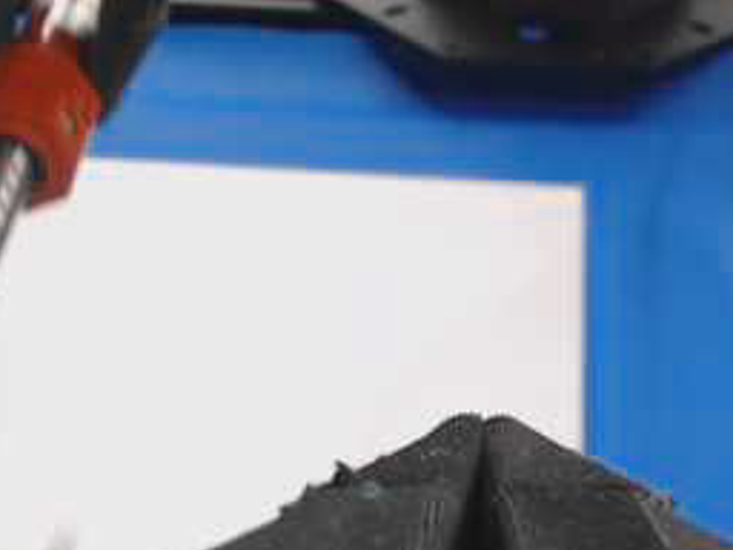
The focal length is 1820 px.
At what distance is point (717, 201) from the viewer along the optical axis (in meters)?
0.561

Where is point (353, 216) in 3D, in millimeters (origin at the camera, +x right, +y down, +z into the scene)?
(-4, -18, 551)

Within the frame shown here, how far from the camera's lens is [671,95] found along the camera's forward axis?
0.622 m

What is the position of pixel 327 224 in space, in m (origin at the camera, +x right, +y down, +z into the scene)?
(-0.011, -0.015, 0.546)

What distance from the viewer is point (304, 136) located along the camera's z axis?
596 mm

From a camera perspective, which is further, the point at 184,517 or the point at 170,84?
the point at 170,84

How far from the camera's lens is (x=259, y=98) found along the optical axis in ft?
2.024

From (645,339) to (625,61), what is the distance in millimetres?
143

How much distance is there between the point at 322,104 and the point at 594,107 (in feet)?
0.300

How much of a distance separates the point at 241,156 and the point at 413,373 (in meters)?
0.132

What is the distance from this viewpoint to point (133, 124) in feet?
1.973

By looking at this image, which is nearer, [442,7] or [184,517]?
[184,517]

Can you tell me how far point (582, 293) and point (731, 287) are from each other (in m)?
0.044

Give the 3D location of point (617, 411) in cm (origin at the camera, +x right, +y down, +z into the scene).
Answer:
(6.5, 3.5, 46.8)

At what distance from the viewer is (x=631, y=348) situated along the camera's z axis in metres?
0.492

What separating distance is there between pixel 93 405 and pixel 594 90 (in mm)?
230

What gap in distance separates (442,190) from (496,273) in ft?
0.171

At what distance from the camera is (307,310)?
0.506m

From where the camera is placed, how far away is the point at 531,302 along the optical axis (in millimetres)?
511

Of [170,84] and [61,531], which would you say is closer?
[61,531]

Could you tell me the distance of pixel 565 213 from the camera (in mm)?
555
